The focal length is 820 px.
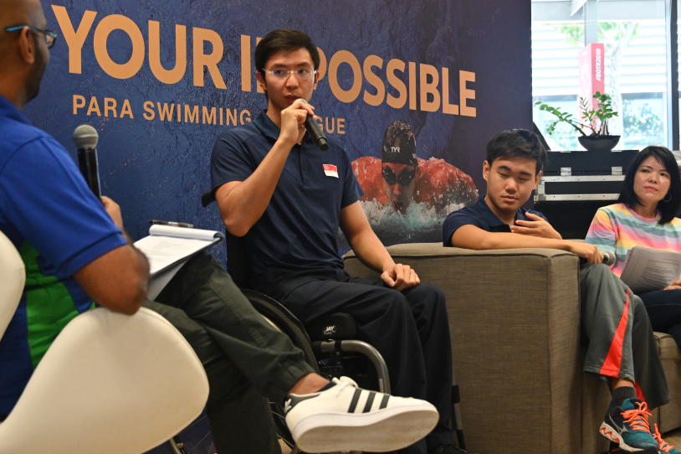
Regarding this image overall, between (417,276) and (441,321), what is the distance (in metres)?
0.31

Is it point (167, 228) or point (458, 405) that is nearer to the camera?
point (167, 228)

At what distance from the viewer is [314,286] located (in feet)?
7.65

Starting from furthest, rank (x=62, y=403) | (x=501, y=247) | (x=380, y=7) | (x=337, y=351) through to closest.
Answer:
(x=380, y=7)
(x=501, y=247)
(x=337, y=351)
(x=62, y=403)

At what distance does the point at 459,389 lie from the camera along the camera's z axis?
2.73 meters

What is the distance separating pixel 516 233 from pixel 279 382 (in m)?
1.43

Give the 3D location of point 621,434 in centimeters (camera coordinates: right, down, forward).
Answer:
(93, 69, 272)

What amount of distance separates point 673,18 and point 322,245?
589cm

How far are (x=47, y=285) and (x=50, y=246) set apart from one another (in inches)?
4.2

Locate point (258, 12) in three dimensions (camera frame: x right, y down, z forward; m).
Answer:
(-0.31, -0.82, 3.12)

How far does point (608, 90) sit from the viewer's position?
747cm

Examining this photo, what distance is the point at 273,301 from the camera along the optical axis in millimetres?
2228

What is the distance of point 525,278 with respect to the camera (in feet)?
8.53

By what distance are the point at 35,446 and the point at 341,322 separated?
1075 millimetres

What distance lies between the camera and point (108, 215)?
1.37 meters

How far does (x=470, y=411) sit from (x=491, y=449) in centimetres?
13

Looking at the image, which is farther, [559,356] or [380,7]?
[380,7]

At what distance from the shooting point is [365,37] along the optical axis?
11.9ft

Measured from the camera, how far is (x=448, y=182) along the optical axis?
13.1 ft

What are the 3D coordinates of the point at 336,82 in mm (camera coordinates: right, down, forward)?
(-16, -616, 3481)

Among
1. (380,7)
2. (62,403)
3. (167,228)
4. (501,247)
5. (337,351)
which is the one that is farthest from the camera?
(380,7)

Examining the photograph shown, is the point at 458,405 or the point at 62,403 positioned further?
the point at 458,405

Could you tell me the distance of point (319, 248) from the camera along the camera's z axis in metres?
2.47
